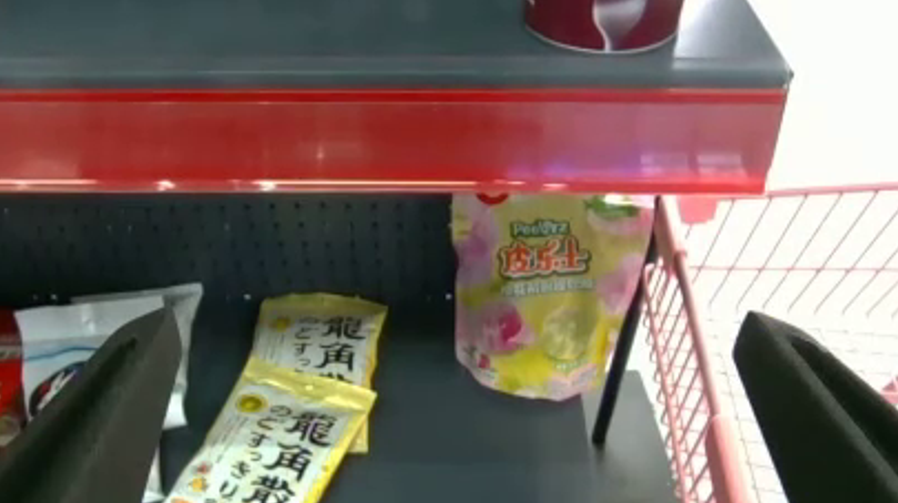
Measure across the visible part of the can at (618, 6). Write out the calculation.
Actual size ≈ 6.0 cm
Edges: (526, 6), (681, 6)
Size in the image = 681 - 526 = 155 px
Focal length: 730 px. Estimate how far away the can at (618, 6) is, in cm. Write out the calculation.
Distance from the camera = focal length * actual size / size in the image = 730 * 6.0 / 155 = 28.3 cm
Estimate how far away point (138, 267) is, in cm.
77.0
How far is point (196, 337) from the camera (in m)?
0.76
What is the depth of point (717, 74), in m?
0.28
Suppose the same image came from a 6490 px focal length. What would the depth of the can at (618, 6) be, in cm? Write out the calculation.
Distance from the camera = focal length * actual size / size in the image = 6490 * 6.0 / 155 = 251.2 cm
